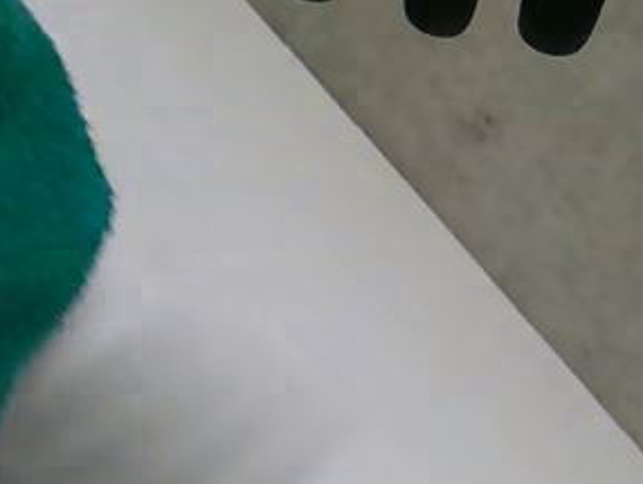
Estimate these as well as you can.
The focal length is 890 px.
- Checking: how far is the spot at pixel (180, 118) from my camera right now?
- around 51.2 centimeters
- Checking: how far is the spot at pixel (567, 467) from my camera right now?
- around 55.9 centimeters
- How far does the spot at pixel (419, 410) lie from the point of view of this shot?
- around 47.2 centimeters
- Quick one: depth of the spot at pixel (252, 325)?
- around 41.6 centimeters
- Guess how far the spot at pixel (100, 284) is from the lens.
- around 36.0 centimeters
